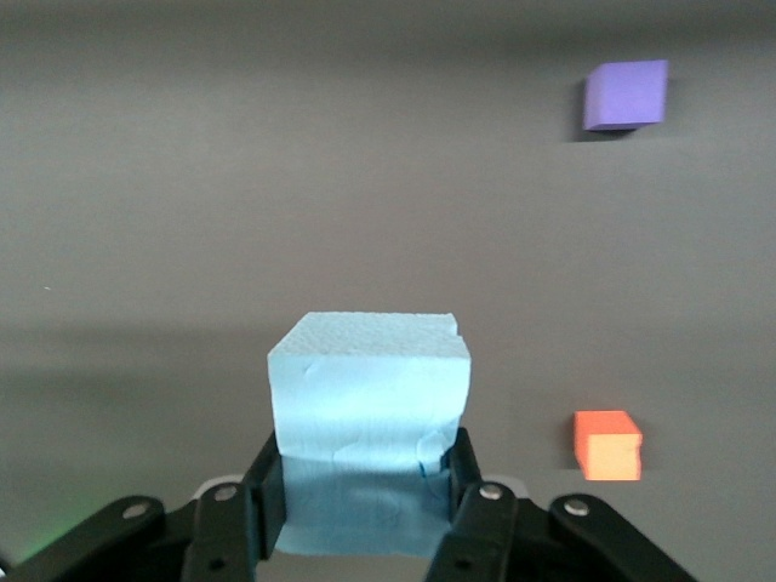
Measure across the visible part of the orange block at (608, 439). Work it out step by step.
Physical size: about 8.2 cm
Edge pixels: (608, 411), (608, 479)
Size in pixels = 479 - 411 = 68 px
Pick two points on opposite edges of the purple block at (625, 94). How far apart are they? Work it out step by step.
Physical size: about 6.6 cm
Edge pixels: (624, 62), (627, 129)
Size in pixels = sqrt((627 - 624)^2 + (129 - 62)^2) = 67 px
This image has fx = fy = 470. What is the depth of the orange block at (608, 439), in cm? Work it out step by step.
Depth = focal length * physical size / size in pixels = 470 * 8.2 / 68 = 56.7 cm
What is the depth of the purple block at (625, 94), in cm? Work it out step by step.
Depth = focal length * physical size / size in pixels = 470 * 6.6 / 67 = 46.3 cm
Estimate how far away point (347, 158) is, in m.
0.587
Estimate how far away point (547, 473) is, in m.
0.643
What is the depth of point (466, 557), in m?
0.085
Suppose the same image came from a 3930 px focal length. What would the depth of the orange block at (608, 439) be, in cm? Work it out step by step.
Depth = focal length * physical size / size in pixels = 3930 * 8.2 / 68 = 473.9 cm
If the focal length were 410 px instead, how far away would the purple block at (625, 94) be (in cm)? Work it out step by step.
Depth = focal length * physical size / size in pixels = 410 * 6.6 / 67 = 40.4 cm
